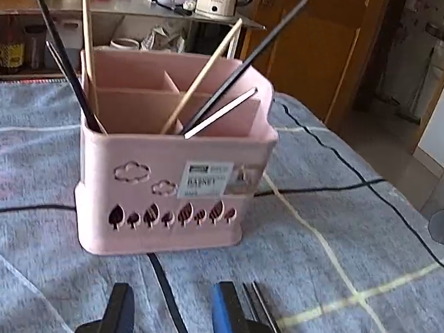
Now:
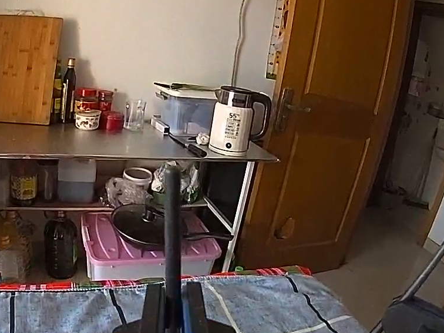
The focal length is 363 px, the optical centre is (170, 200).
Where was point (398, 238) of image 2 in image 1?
[388, 143]
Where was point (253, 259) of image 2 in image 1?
hidden
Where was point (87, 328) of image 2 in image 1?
[58, 102]
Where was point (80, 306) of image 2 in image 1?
[53, 90]
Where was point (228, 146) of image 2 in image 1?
[214, 9]
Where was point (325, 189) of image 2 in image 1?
[313, 72]
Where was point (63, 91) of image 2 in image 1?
out of view
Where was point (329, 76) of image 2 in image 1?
out of view
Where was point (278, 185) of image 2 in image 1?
[265, 59]
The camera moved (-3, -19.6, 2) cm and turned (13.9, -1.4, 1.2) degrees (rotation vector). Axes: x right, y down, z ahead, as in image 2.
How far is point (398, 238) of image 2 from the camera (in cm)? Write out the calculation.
Same point in image 1: (388, 143)
Lens distortion: too large to triangulate
Depth by eye ≈ 260.3 cm
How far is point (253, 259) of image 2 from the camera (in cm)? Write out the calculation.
Same point in image 1: hidden, so can't triangulate
Depth by eye ≈ 172.8 cm
